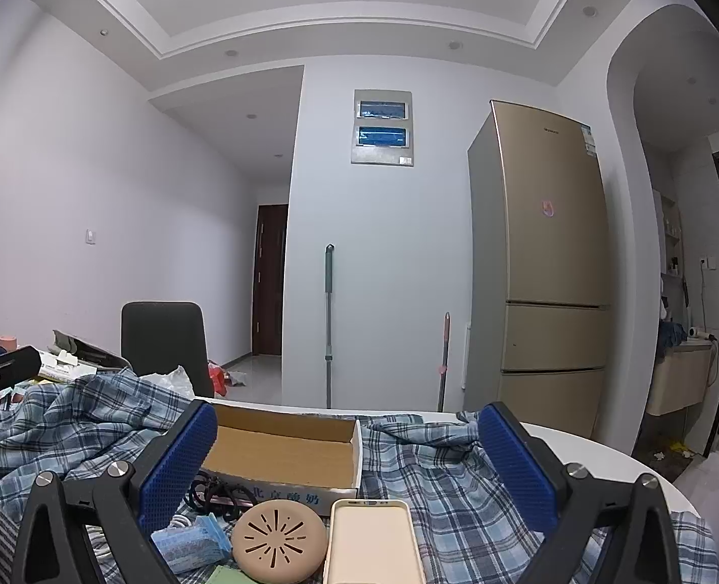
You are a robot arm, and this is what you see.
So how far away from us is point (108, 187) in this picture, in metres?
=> Approx. 1.456 metres.
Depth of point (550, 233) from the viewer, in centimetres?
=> Approx. 98.7 centimetres.
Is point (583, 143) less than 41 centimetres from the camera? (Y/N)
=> N.
